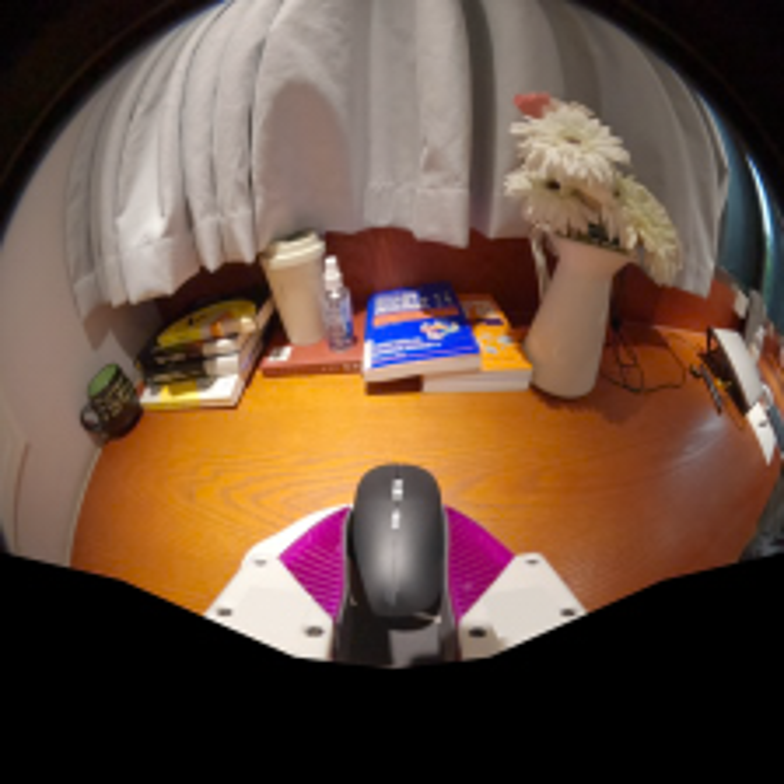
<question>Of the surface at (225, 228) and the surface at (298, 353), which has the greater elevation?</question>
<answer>the surface at (225, 228)</answer>
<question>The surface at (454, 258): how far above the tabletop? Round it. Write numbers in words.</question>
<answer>four inches</answer>
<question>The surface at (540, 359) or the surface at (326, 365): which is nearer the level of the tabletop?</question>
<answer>the surface at (326, 365)</answer>
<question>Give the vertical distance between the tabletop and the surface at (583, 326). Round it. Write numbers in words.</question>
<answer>four inches</answer>
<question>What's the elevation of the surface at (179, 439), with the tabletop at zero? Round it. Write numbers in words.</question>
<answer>zero inches</answer>
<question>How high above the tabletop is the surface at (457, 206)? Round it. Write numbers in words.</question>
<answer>nine inches</answer>
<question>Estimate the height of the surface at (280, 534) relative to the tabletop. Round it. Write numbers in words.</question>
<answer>zero inches</answer>
